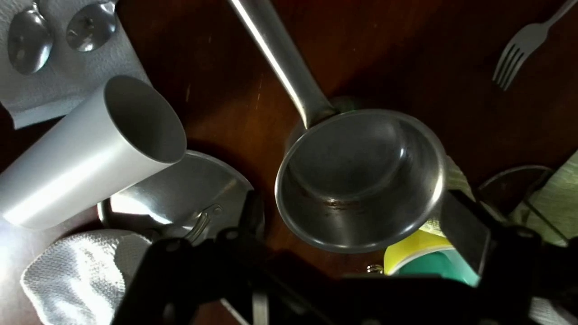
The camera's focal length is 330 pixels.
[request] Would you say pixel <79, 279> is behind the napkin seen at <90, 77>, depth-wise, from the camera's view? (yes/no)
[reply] Yes
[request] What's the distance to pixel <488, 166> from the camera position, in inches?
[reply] Estimated at 14.9 inches.
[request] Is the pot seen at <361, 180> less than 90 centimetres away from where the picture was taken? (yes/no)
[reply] Yes
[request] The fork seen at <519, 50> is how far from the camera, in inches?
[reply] The fork seen at <519, 50> sits about 12.4 inches away.
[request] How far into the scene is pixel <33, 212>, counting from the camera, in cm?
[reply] I'd estimate 27.3 centimetres.
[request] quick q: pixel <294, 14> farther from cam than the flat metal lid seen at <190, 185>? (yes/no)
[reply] No
